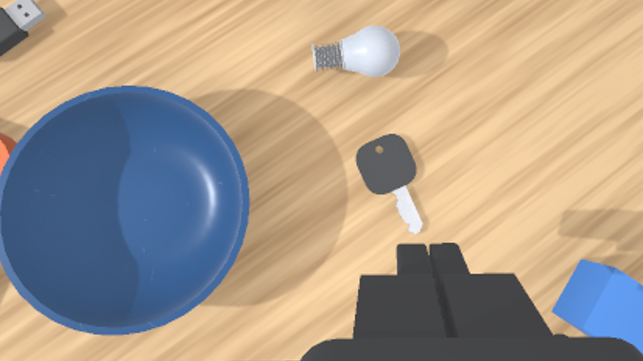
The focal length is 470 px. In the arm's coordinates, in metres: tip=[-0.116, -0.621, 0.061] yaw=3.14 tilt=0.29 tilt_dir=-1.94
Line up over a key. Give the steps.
Key: at (391, 173)
Spot straight below the gripper: (404, 242)
Gap right in the picture ≈ -0.006 m
Gap up in the picture ≈ 0.033 m
Picture right, in the arm's axes = (cos(yaw), sin(yaw)) = (cos(3.14), sin(3.14)) = (-1.000, 0.002)
Picture up, in the arm's axes = (-sin(yaw), cos(yaw)) = (-0.002, -1.000)
Move = gap right × picture right + gap up × picture up = -0.006 × (-1.000, 0.002) + 0.033 × (-0.002, -1.000) = (0.006, -0.033) m
Target = tip + move = (-0.116, -0.621) + (0.006, -0.033) = (-0.110, -0.654) m
Length of the move = √(0.006² + (-0.033)²) = 0.034 m
Lined up before the move (within 0.02 m)? 0.034 ≥ 0.02, so no
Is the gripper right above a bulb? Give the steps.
Bulb: at (361, 52)
Spot straight below the gripper: (404, 242)
Gap right in the picture ≈ -0.020 m
Gap up in the picture ≈ 0.088 m
Picture right, in the arm's axes = (cos(yaw), sin(yaw)) = (cos(3.14), sin(3.14)) = (-1.000, 0.002)
Picture up, in the arm's axes = (-sin(yaw), cos(yaw)) = (-0.002, -1.000)
Move = gap right × picture right + gap up × picture up = -0.020 × (-1.000, 0.002) + 0.088 × (-0.002, -1.000) = (0.020, -0.088) m
Target = tip + move = (-0.116, -0.621) + (0.020, -0.088) = (-0.096, -0.709) m
Length of the move = √(0.020² + (-0.088)²) = 0.090 m
Lined up (within 0.02 m)? 0.090 ≥ 0.02, so no
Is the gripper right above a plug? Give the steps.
Plug: at (2, 28)
Spot straight below the gripper: (404, 242)
Gap right in the picture ≈ -0.185 m
Gap up in the picture ≈ 0.102 m
Picture right, in the arm's axes = (cos(yaw), sin(yaw)) = (cos(3.14), sin(3.14)) = (-1.000, 0.002)
Picture up, in the arm's axes = (-sin(yaw), cos(yaw)) = (-0.002, -1.000)
Move = gap right × picture right + gap up × picture up = -0.185 × (-1.000, 0.002) + 0.102 × (-0.002, -1.000) = (0.185, -0.102) m
Target = tip + move = (-0.116, -0.621) + (0.185, -0.102) = (0.069, -0.723) m
Length of the move = √(0.185² + (-0.102)²) = 0.211 m
Lined up (within 0.02 m)? 0.211 ≥ 0.02, so no
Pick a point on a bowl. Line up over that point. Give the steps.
Bowl: at (120, 210)
Spot straight below the gripper: (404, 242)
Gap right in the picture ≈ -0.131 m
Gap up in the picture ≈ 0.018 m
Picture right, in the arm's axes = (cos(yaw), sin(yaw)) = (cos(3.14), sin(3.14)) = (-1.000, 0.002)
Picture up, in the arm's axes = (-sin(yaw), cos(yaw)) = (-0.002, -1.000)
Move = gap right × picture right + gap up × picture up = -0.131 × (-1.000, 0.002) + 0.018 × (-0.002, -1.000) = (0.131, -0.018) m
Target = tip + move = (-0.116, -0.621) + (0.131, -0.018) = (0.015, -0.639) m
Length of the move = √(0.131² + (-0.018)²) = 0.132 m
Lined up before the move (within 0.02 m)? 0.132 ≥ 0.02, so no
